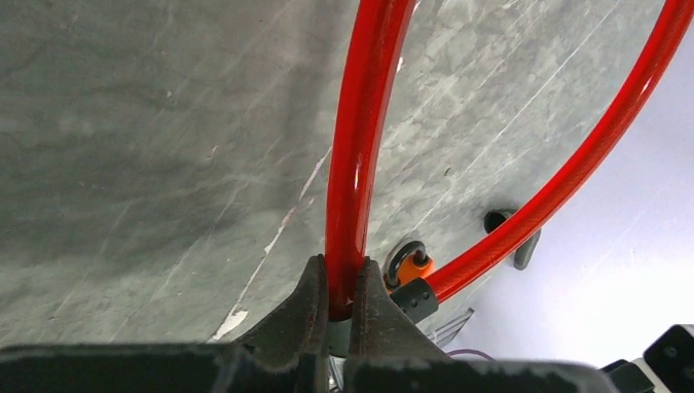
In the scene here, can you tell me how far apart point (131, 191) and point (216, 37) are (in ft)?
0.145

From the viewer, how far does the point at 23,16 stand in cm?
7.8

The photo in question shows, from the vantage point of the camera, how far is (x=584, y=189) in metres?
0.693

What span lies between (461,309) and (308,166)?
1.879 ft

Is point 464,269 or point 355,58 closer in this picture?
point 355,58

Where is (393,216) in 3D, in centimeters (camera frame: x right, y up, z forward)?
(2.6, -1.1, 24.6)

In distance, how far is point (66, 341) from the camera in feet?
0.429

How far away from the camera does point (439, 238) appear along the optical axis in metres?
0.341

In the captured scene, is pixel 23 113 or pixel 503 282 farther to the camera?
pixel 503 282

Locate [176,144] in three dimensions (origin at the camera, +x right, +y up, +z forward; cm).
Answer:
(-4.3, 1.3, 11.6)

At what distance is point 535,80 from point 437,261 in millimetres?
168

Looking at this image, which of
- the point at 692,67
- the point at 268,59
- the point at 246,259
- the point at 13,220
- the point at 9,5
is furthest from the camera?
the point at 692,67

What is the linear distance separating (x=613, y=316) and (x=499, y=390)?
2.507 feet

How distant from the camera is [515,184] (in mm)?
412

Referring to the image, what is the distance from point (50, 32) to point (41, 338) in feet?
0.281

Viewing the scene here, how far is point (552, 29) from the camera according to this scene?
244 millimetres

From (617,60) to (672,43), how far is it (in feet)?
0.863

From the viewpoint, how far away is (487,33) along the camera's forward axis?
0.642 ft

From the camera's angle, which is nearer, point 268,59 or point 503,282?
point 268,59

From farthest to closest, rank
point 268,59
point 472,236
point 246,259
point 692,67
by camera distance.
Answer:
point 692,67 → point 472,236 → point 246,259 → point 268,59

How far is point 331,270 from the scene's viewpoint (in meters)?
0.124

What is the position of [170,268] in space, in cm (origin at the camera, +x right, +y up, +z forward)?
(-5.6, -2.3, 14.3)

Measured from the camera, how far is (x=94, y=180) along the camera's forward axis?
0.106 meters
